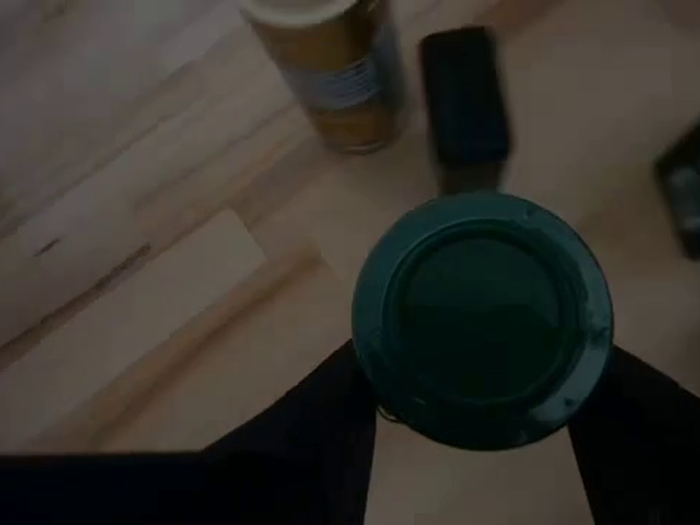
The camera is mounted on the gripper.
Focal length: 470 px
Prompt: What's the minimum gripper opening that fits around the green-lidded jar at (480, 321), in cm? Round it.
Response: 4 centimetres

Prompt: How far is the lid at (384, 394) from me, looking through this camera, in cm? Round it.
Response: 8 centimetres

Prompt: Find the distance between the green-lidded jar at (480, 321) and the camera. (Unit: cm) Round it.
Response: 8 centimetres

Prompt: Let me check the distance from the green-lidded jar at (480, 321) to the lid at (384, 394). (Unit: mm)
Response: 20 millimetres

